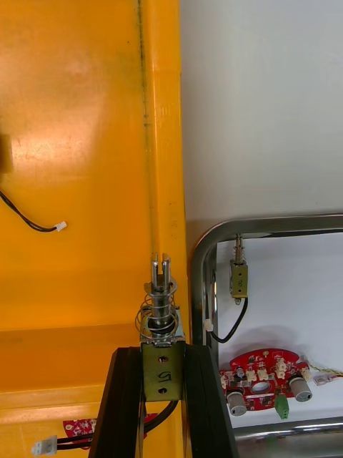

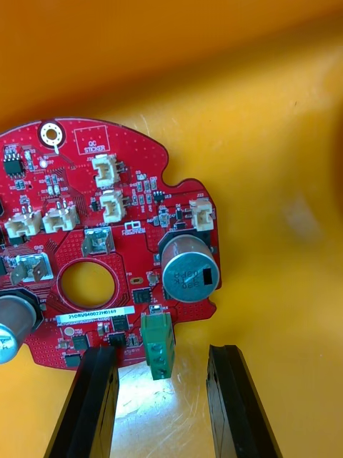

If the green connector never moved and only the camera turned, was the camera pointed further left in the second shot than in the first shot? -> No.
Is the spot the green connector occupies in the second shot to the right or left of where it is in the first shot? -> Left.
